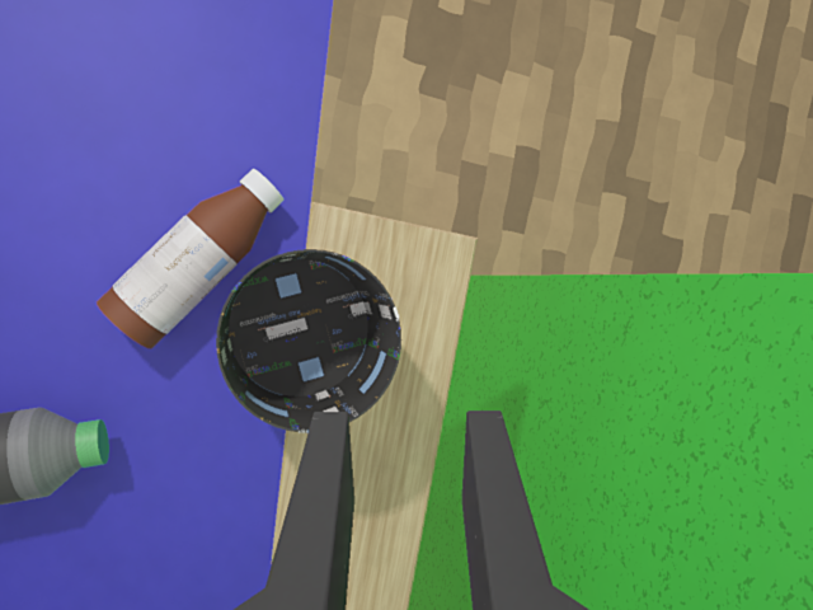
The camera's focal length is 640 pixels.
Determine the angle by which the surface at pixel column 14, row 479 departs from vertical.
roughly 72°

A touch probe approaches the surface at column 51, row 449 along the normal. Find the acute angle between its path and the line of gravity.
roughly 37°

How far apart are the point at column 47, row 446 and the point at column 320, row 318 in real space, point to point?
roughly 19.9 centimeters

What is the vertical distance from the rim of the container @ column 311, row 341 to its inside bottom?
roughly 10.2 centimeters

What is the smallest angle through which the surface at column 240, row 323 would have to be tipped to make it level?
roughly 0°

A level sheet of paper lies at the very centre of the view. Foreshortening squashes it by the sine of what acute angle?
roughly 76°

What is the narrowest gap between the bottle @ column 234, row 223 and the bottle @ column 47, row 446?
roughly 5.7 centimeters

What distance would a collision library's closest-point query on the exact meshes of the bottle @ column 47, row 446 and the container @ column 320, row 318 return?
roughly 9.3 centimeters

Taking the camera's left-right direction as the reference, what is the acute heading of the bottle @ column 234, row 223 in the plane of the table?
roughly 46°

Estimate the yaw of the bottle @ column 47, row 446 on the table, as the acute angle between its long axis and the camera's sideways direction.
roughly 7°

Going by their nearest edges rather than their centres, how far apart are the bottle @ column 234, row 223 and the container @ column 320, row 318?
roughly 1.1 centimeters

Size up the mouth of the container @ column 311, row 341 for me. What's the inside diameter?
roughly 10.8 centimeters

